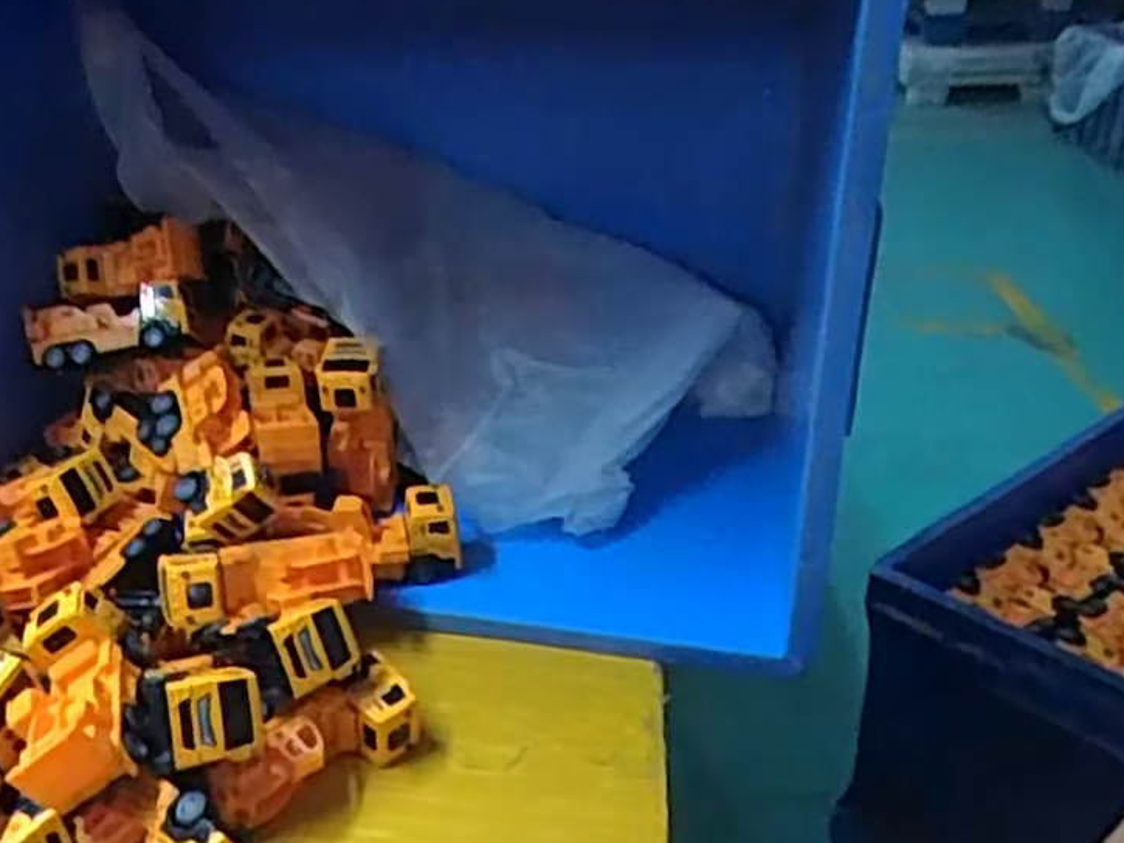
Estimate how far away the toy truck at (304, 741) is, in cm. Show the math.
Endpoints: (220, 816), (412, 687)
Actual span ≈ 10.3 cm
Span in pixels = √((412 − 220)² + (816 − 687)²) = 231 px
Focal length ≈ 1100 px
Distance = focal length × actual span ÷ span in pixels = 1100 × 10.3 ÷ 231 = 49.0 cm
